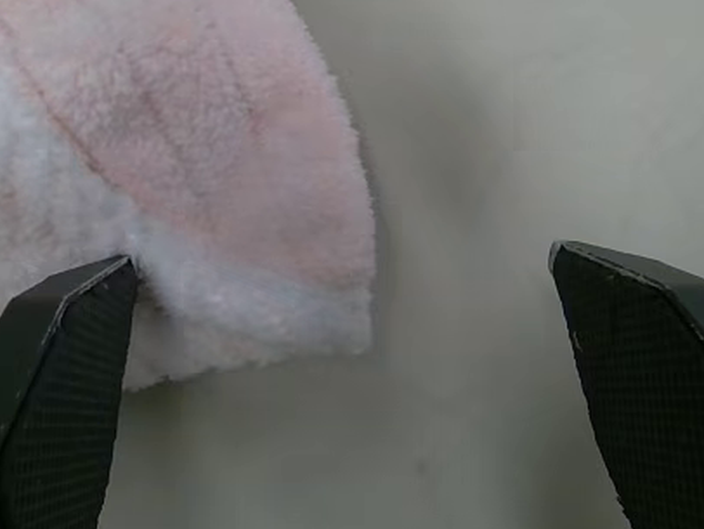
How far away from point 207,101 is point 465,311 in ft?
0.184

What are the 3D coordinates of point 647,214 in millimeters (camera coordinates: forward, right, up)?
(137, 56, 10)

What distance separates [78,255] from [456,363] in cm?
6.3

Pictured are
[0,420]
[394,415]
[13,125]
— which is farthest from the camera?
[394,415]

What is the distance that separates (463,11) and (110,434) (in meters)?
0.099

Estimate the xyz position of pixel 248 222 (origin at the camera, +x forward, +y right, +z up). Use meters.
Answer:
(0.098, -0.015, 0.006)

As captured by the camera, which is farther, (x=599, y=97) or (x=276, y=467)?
(x=599, y=97)

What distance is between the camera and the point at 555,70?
5.36 inches

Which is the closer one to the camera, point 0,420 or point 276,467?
point 0,420

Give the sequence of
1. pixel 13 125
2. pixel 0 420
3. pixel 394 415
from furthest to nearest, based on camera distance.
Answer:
pixel 394 415
pixel 13 125
pixel 0 420

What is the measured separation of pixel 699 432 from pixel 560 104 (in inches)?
3.09

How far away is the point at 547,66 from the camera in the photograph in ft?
0.445

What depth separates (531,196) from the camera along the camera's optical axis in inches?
5.06

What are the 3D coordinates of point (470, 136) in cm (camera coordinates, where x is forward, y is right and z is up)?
(12.6, 2.1, 2.3)

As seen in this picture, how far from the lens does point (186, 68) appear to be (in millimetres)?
95

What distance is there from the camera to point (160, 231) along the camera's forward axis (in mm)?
94

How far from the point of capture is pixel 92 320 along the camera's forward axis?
79mm

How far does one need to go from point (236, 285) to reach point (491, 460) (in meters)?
0.053

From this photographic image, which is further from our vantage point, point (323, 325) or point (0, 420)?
point (323, 325)

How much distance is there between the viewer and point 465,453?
0.115 m

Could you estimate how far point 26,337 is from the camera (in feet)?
0.222

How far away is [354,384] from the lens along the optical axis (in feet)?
0.364

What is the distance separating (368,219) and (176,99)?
3.3 cm
